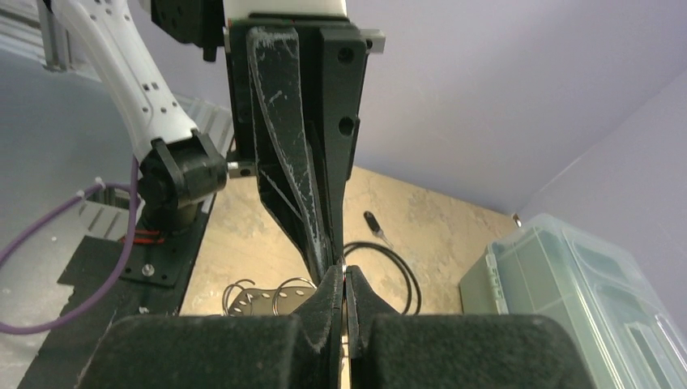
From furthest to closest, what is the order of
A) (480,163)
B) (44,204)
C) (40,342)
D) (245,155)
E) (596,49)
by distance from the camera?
(480,163) > (596,49) > (44,204) > (40,342) > (245,155)

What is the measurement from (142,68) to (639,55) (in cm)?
82.1

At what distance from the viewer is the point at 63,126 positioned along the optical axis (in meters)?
0.513

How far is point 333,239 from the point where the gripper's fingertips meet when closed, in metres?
0.027

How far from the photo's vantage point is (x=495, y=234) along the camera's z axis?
2.700 ft

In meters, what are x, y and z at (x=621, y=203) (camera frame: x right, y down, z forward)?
(0.547, 0.009, 0.699)

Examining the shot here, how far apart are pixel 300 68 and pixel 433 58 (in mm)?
537

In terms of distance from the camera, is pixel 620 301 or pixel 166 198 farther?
pixel 620 301

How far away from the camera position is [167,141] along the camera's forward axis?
387mm

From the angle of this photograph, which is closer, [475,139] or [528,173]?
[475,139]

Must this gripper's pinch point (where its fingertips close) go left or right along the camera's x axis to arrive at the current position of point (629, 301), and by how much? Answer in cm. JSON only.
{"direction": "right", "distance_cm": 37.1}

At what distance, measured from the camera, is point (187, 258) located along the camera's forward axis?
1.526ft

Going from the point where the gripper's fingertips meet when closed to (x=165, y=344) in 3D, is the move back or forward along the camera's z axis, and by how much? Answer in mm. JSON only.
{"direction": "back", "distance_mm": 116}

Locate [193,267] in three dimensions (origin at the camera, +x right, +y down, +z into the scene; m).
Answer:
(-0.209, 0.091, 0.466)

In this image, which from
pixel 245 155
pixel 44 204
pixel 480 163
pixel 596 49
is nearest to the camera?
pixel 245 155

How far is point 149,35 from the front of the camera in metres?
0.596

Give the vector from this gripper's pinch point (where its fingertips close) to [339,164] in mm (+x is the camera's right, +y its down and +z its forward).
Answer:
(-4, -43, 25)

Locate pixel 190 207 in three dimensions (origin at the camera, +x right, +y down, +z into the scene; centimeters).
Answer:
(-20.5, 1.0, 45.1)

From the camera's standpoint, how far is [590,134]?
772mm

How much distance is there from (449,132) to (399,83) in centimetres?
16.5

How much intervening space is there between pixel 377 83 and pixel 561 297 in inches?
18.17

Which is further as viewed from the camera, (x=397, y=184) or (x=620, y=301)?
(x=397, y=184)

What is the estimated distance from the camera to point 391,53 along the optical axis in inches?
24.55

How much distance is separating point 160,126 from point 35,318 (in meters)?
0.233

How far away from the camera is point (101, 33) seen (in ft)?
1.215

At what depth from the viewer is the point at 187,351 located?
0.103ft

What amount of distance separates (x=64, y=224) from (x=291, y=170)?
0.415 meters
